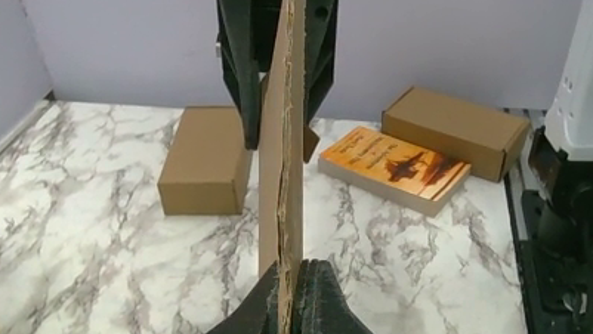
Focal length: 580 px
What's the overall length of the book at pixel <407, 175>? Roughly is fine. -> 18cm
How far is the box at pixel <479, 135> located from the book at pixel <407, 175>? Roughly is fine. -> 11cm
